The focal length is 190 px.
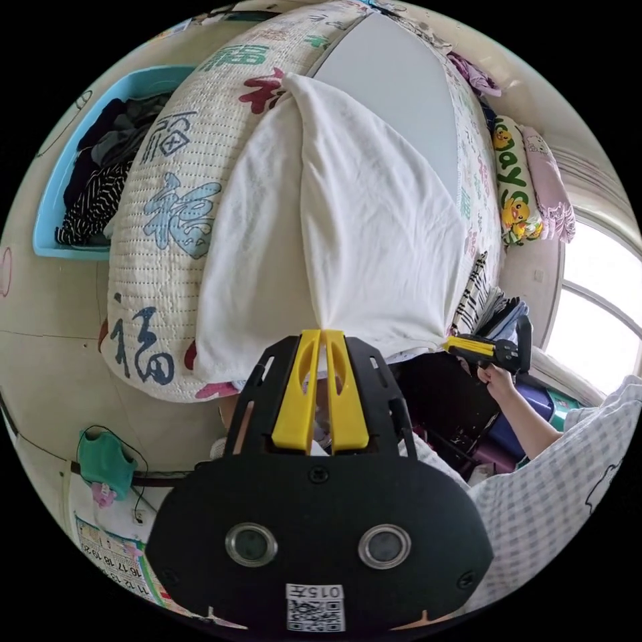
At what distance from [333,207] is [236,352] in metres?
0.192

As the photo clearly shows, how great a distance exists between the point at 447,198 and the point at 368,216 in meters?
0.266

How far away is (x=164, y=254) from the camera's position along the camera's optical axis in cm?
12.9

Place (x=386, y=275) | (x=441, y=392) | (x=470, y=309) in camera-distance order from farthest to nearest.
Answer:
1. (x=441, y=392)
2. (x=470, y=309)
3. (x=386, y=275)

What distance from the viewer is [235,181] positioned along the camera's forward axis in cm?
13.6

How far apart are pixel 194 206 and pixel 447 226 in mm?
470

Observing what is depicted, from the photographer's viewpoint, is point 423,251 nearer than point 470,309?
Yes

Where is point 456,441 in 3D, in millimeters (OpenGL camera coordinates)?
(874, -739, -909)

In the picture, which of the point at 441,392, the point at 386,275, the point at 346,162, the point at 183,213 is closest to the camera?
the point at 183,213

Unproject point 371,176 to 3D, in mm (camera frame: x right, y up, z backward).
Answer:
(68, 210, -207)

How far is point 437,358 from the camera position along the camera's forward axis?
3.645ft

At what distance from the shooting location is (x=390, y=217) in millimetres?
240

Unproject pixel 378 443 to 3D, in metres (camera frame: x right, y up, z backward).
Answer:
(0.020, -0.042, -0.059)

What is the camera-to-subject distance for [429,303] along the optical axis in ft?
1.231

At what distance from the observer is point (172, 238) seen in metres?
0.128

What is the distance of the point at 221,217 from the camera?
14.3cm

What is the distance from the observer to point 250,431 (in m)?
0.062

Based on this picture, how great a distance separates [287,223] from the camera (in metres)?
0.174

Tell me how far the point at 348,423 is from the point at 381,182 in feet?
0.975

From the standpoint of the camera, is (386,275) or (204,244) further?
(386,275)

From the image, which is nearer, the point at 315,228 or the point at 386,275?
the point at 315,228

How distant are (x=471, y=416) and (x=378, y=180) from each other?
4.404 feet

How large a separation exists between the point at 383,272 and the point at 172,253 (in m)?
0.269
